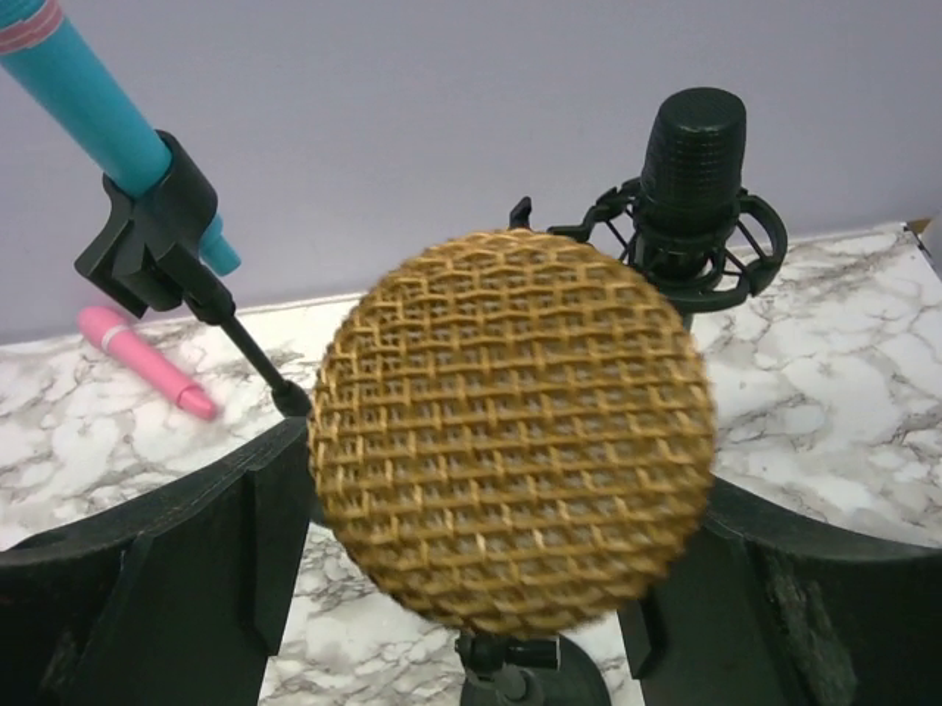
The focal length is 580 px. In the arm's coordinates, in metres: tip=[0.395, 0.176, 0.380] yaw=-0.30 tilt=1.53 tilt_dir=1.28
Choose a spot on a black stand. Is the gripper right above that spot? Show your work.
Black stand: pixel (532, 683)
Spot straight below the gripper: (543, 666)
Offset right in the picture: about 0.000 m
Offset up in the picture: about -0.028 m
Picture right, in the arm's axes = (cos(yaw), sin(yaw)) = (cos(-0.30), sin(-0.30)) = (0.955, -0.296)
Picture up, in the arm's axes = (-sin(yaw), cos(yaw)) = (0.296, 0.955)
Move = offset right * picture right + offset up * picture up = 0.000 * (0.955, -0.296) + (-0.028) * (0.296, 0.955) = (-0.008, -0.027) m
Target = tip + move = (0.395, 0.176) + (-0.008, -0.027) = (0.387, 0.149) m
Distance to move = sqrt((-0.008)^2 + (-0.027)^2) = 0.028 m
Lined up (within 0.02 m)? 0.028 >= 0.02, so no
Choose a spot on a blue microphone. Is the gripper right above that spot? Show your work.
Blue microphone: pixel (47, 58)
Spot straight below the gripper: (543, 666)
Offset right in the picture: about -0.164 m
Offset up in the picture: about 0.166 m
Picture right, in the arm's axes = (cos(yaw), sin(yaw)) = (cos(-0.30), sin(-0.30)) = (0.955, -0.296)
Picture up, in the arm's axes = (-sin(yaw), cos(yaw)) = (0.296, 0.955)
Move = offset right * picture right + offset up * picture up = -0.164 * (0.955, -0.296) + 0.166 * (0.296, 0.955) = (-0.107, 0.207) m
Target = tip + move = (0.395, 0.176) + (-0.107, 0.207) = (0.288, 0.383) m
Distance to move = sqrt((-0.107)^2 + 0.207^2) = 0.233 m
Lined up (within 0.02 m)? 0.233 >= 0.02, so no
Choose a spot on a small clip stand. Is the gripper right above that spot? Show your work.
Small clip stand: pixel (142, 261)
Spot straight below the gripper: (543, 666)
Offset right in the picture: about -0.160 m
Offset up in the picture: about 0.128 m
Picture right, in the arm's axes = (cos(yaw), sin(yaw)) = (cos(-0.30), sin(-0.30)) = (0.955, -0.296)
Picture up, in the arm's axes = (-sin(yaw), cos(yaw)) = (0.296, 0.955)
Move = offset right * picture right + offset up * picture up = -0.160 * (0.955, -0.296) + 0.128 * (0.296, 0.955) = (-0.115, 0.170) m
Target = tip + move = (0.395, 0.176) + (-0.115, 0.170) = (0.280, 0.346) m
Distance to move = sqrt((-0.115)^2 + 0.170^2) = 0.205 m
Lined up (within 0.02 m)? 0.205 >= 0.02, so no
